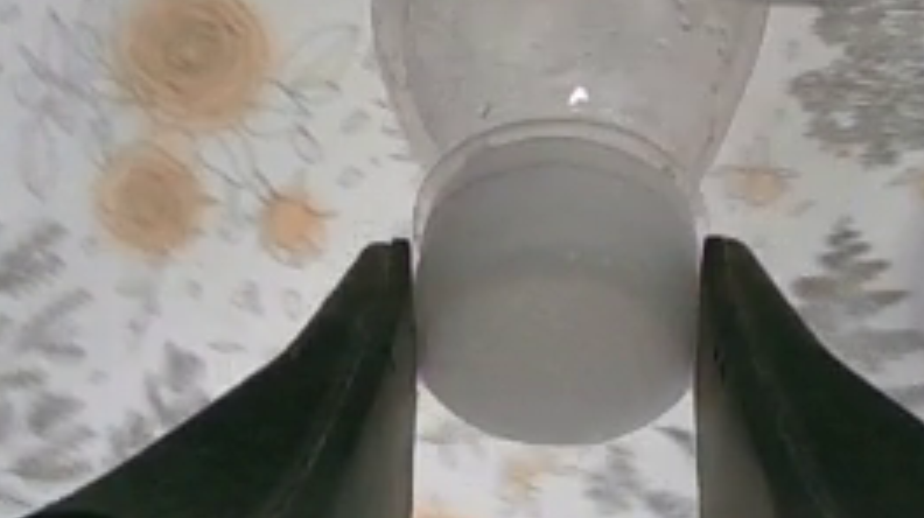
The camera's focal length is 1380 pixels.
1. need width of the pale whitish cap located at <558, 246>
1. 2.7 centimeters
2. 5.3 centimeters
1
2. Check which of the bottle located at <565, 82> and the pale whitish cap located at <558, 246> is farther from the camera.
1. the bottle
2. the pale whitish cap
1
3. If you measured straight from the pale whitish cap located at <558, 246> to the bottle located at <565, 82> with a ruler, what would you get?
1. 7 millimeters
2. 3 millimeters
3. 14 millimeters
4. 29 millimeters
4
